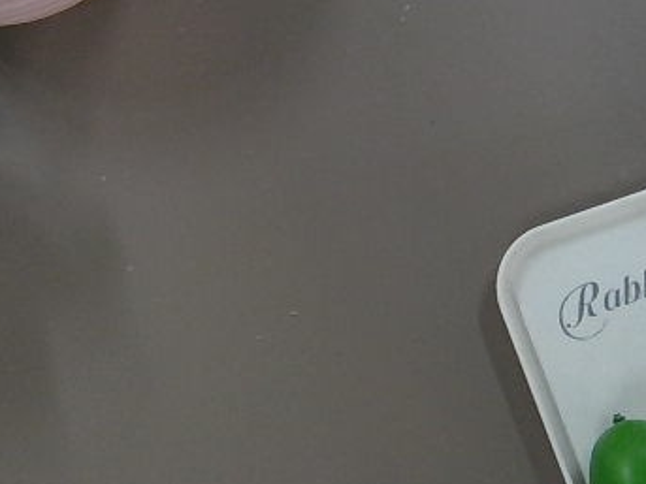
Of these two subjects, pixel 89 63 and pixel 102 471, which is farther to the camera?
pixel 89 63

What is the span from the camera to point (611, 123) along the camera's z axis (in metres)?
0.477

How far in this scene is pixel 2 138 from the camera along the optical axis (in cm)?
48.3

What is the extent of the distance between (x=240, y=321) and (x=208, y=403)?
4.5 centimetres

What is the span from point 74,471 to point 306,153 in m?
0.202

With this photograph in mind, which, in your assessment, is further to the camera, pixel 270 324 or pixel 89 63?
pixel 89 63

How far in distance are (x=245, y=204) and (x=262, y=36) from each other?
9.7cm

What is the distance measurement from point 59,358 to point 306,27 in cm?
22.3

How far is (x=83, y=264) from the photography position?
1.530 ft

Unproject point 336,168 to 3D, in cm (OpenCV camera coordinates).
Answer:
(0.7, -4.0, 47.5)

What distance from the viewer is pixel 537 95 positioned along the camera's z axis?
481 millimetres

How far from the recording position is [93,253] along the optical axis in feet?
1.534

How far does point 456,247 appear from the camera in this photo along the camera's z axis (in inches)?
18.23

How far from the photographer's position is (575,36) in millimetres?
489

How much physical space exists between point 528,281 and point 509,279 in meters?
0.011

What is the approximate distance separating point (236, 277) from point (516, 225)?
15.2 cm

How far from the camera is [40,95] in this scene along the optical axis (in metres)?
0.488

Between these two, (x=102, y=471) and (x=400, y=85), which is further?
(x=400, y=85)

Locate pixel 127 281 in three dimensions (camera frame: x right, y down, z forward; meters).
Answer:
(-0.102, 0.021, 0.464)

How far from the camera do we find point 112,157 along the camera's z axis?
1.573ft

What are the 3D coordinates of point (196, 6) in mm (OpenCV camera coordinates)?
(-71, -133, 498)
